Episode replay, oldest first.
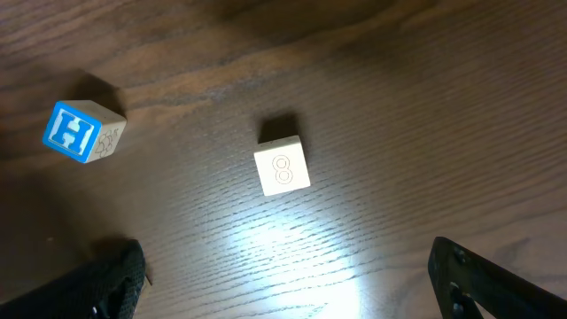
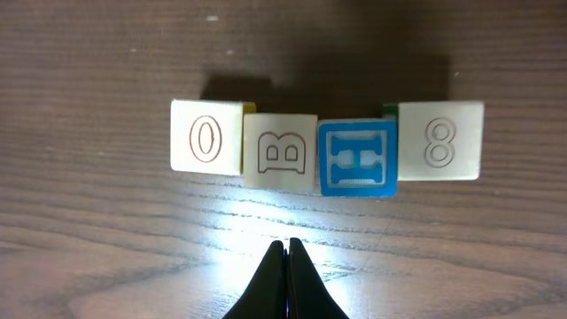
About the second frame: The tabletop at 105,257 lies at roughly 16.6 cm from the camera.
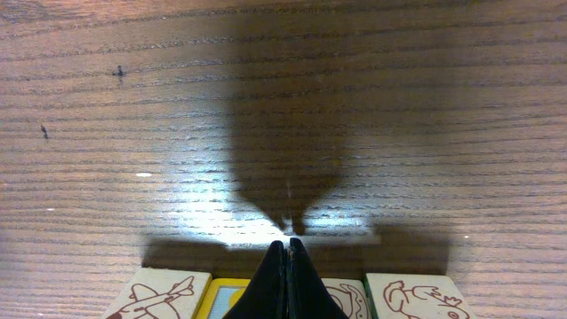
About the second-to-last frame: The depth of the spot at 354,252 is 14.9 cm.
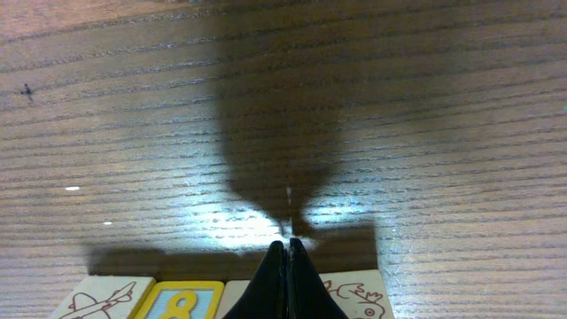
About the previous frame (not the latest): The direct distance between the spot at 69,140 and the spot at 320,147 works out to 8.9 cm.
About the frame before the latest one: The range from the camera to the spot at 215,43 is 8.8 cm.
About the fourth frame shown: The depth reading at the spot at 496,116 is 8.4 cm.
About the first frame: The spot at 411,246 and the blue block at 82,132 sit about 24.5 cm from each other.
